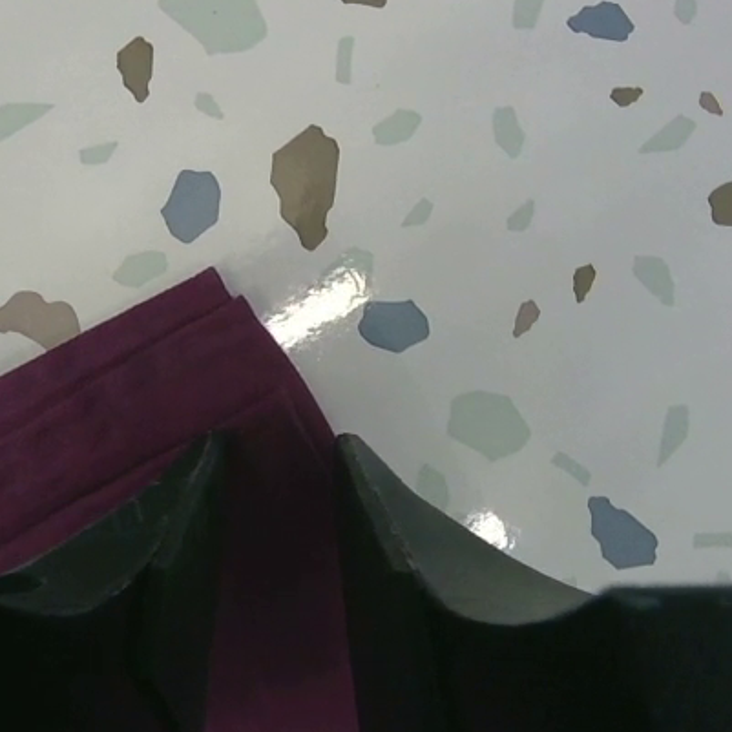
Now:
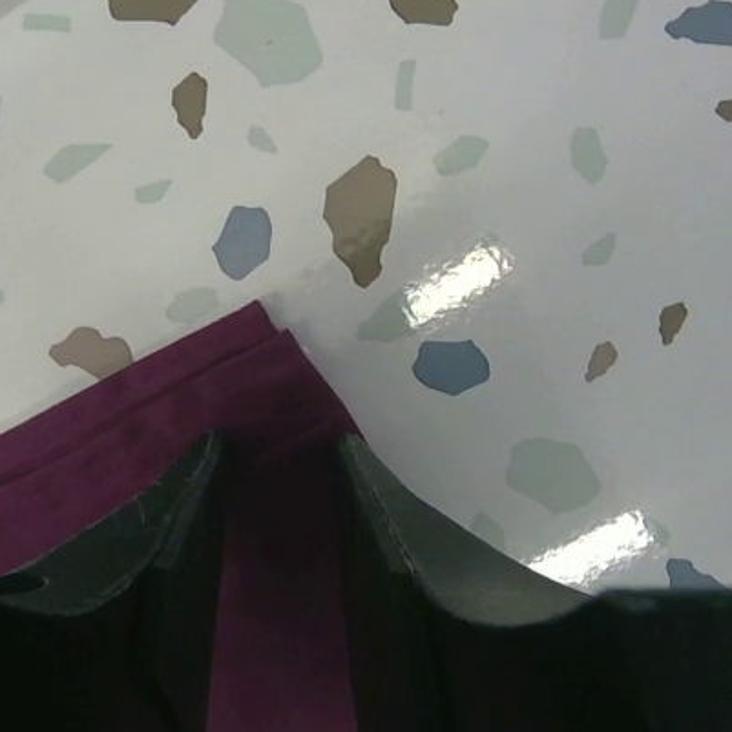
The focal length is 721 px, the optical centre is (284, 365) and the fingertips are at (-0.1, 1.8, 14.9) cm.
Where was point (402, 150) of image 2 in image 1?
[343, 121]
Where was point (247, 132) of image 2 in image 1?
[194, 97]
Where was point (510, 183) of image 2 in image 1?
[441, 154]
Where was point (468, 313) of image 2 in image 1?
[407, 274]
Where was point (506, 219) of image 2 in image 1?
[439, 188]
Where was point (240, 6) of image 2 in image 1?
out of view
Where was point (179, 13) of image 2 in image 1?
out of view
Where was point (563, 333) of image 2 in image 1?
[492, 292]
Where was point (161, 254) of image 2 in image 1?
[108, 217]
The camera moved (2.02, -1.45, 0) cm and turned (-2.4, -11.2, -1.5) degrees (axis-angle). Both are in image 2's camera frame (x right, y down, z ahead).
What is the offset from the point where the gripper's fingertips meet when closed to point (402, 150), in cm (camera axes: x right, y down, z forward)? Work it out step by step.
Same point in image 1: (343, 121)
Lens distortion: small
Corrected for the turn = (343, 121) rotated by (2.4, 11.2, 1.5) degrees = (498, 80)
Shift in x = 498 - 402 = 96 px
Pixels from centre = 498 - 284 = 214 px
Depth = (focal length · move right - pixels from centre · move ahead) / shift = (721 · 2.02 - 214 · 0) / 96 = (1456.42 - 0) / 96 = 1456.42 / 96 = 15.2 cm
Right of the camera = (x - centre x) · depth / focal length = (402 - 284) · 15.2 / 721 = 2.5 cm
Down from the camera = (y - centre y) · depth / focal length = (150 - 365) · 15.2 / 721 = -4.5 cm
Offset = (right, down, depth) - fingertips = (2.5, -4.5, 15.2) - (-0.1, 1.8, 14.9) = (2.6, -6.3, 0.3) cm
Between the fingers? no
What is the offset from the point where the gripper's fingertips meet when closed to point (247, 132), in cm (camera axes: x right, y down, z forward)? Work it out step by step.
Same point in image 1: (194, 97)
Lens distortion: small
Corrected for the turn = (194, 97) rotated by (2.4, 11.2, 1.5) degrees = (343, 63)
Shift in x = 343 - 247 = 96 px
Pixels from centre = 343 - 284 = 59 px
Depth = (focal length · move right - pixels from centre · move ahead) / shift = (721 · 2.02 - 59 · 0) / 96 = (1456.42 - 0) / 96 = 1456.42 / 96 = 15.2 cm
Right of the camera = (x - centre x) · depth / focal length = (247 - 284) · 15.2 / 721 = -0.8 cm
Down from the camera = (y - centre y) · depth / focal length = (132 - 365) · 15.2 / 721 = -4.9 cm
Offset = (right, down, depth) - fingertips = (-0.8, -4.9, 15.2) - (-0.1, 1.8, 14.9) = (-0.7, -6.7, 0.3) cm
Between the fingers? no
